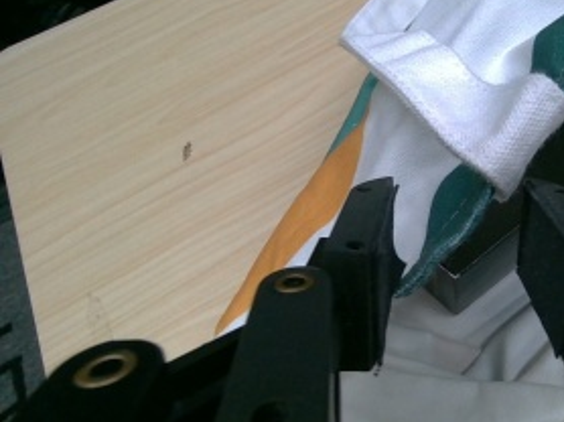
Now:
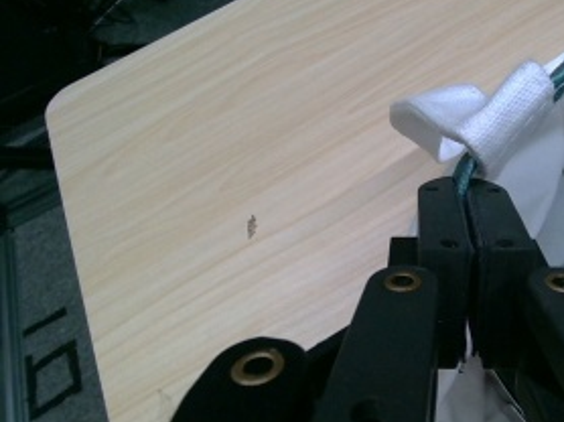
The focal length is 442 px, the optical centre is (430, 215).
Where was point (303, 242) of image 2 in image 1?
[235, 160]
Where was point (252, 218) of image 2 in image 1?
[188, 144]
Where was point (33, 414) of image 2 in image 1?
out of view
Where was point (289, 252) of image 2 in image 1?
[221, 169]
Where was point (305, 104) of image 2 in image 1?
[242, 49]
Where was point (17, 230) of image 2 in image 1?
out of view
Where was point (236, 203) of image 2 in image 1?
[173, 133]
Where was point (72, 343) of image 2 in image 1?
[18, 360]
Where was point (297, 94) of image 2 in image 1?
[235, 42]
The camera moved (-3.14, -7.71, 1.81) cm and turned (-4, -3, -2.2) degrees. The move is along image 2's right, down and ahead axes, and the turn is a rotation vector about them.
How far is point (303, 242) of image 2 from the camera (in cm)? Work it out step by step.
Same point in image 1: (235, 160)
Lens distortion: small
Corrected for the turn = (235, 160) rotated by (4, 3, 2.2) degrees = (263, 123)
Disparity in y = 123 − 242 = -119 px
Pixels from centre = 123 − 215 = -92 px
Depth = (focal length × move down − pixels from centre × move ahead) / disparity = (442 × (-7.71) − (-92) × 1.81) / (-119) = (-3407.82 − (-166.52)) / (-119) = -3241.3 / (-119) = 27.2 cm
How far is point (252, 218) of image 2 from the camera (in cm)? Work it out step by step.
Same point in image 1: (188, 144)
Lens distortion: small
Corrected for the turn = (188, 144) rotated by (4, 3, 2.2) degrees = (218, 106)
Disparity in y = 106 − 218 = -112 px
Pixels from centre = 106 − 215 = -109 px
Depth = (focal length × move down − pixels from centre × move ahead) / disparity = (442 × (-7.71) − (-109) × 1.81) / (-112) = (-3407.82 − (-197.29)) / (-112) = -3210.53 / (-112) = 28.7 cm
